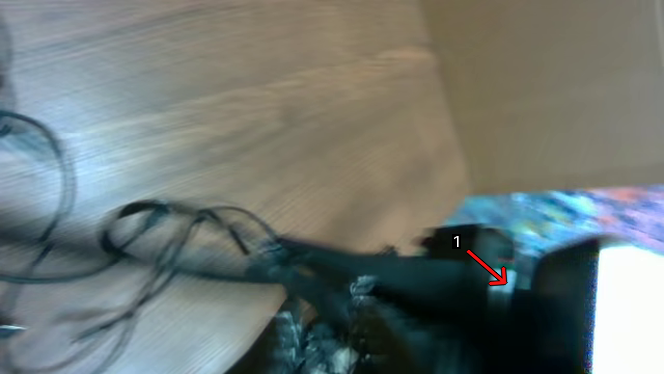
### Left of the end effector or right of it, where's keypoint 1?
Looks like right.

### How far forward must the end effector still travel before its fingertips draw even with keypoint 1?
Approximately 4.2 centimetres.

